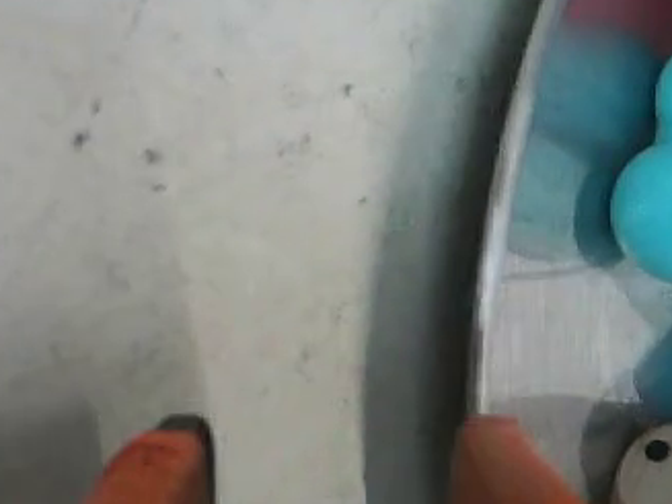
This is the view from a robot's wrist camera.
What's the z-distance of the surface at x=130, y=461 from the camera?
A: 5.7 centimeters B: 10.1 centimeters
B
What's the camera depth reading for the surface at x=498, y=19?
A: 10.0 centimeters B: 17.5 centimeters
B
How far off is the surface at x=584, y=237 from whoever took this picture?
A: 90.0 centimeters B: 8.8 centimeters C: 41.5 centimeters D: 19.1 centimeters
D
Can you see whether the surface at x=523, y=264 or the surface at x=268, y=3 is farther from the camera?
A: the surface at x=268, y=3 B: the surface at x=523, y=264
B
